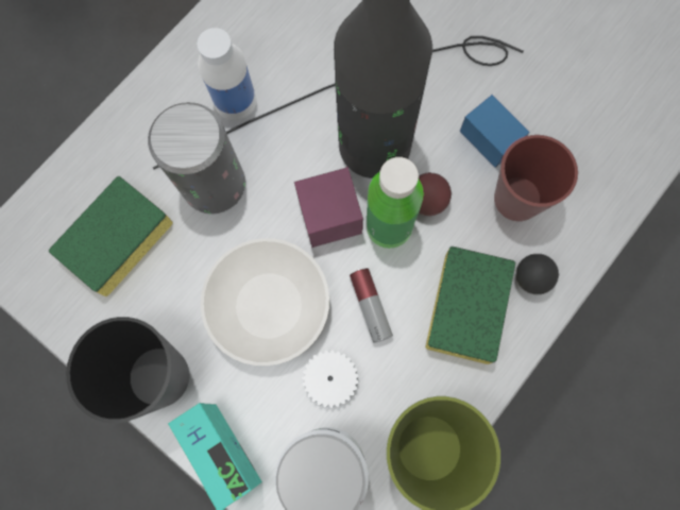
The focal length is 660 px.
The cup at pixel (124, 371) and the sponge at pixel (471, 305) are 329 millimetres apart.
As the crow flies, the can at pixel (197, 156) to the ball at pixel (435, 193) is 224 millimetres.
Compared with the spot at pixel (483, 489), the sponge at pixel (471, 305) is farther from the lens by 99 millimetres.
The real-world distance between the spot at pixel (483, 489) and the spot at pixel (391, 84) is approximately 318 millimetres.
The ball at pixel (435, 193) appears at a camera distance of 625 millimetres.
The spot at pixel (617, 92) appears at a camera distance of 691 millimetres.
